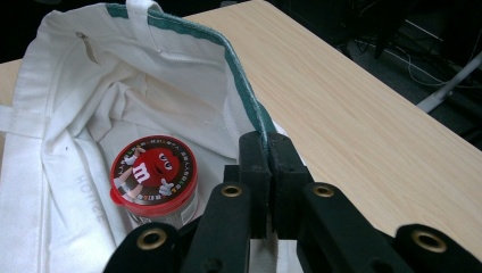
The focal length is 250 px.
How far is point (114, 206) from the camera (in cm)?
23.1
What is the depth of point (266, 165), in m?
0.08
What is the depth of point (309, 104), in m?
0.36
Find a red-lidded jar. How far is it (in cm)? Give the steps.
Pixel: (155, 167)
Endpoints: (110, 181), (196, 181)
Size in pixels = 196 - 110 = 86 px
Actual size ≈ 6.1 cm
Depth = focal length * actual size / size in pixels = 250 * 6.1 / 86 = 17.7 cm
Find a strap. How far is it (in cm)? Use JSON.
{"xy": [21, 122], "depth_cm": 23.8}
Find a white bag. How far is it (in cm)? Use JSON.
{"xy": [131, 74], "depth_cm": 27.8}
